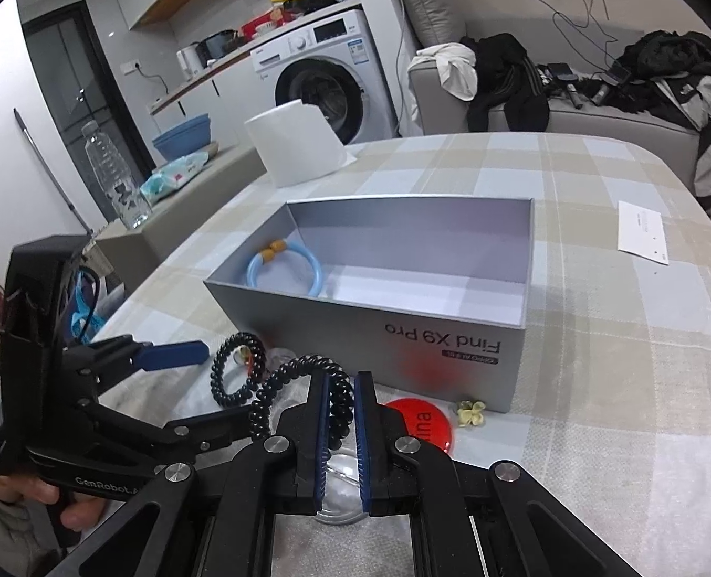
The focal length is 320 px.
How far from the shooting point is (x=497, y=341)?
109 mm

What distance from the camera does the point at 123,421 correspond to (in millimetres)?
116

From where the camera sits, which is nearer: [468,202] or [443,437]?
[443,437]

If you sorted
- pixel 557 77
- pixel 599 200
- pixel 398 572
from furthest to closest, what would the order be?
pixel 557 77 → pixel 599 200 → pixel 398 572

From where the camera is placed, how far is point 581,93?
2.491ft

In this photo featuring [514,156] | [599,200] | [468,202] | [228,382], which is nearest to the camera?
[468,202]

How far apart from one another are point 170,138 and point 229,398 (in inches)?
27.79

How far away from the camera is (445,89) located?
2.954 ft

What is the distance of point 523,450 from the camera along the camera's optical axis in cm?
12.1

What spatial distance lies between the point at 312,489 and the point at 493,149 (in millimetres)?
443

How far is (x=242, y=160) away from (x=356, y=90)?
83.2cm

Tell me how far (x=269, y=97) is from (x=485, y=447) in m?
1.67

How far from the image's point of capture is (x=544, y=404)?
0.14 m

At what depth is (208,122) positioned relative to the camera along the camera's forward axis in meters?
0.68

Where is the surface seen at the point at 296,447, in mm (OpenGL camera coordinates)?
(-15, -42, -77)

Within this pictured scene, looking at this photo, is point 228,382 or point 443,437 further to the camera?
point 228,382

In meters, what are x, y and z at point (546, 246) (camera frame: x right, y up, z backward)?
(0.148, 0.033, -0.218)

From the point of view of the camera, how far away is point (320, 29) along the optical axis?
103.9cm

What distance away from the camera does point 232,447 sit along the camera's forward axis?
163 millimetres

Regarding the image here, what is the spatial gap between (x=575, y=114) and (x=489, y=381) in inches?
42.40

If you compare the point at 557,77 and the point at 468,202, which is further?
the point at 557,77

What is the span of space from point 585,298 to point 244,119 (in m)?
1.89

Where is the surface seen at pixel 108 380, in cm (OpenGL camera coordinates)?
(-15.7, -5.8, -15.5)
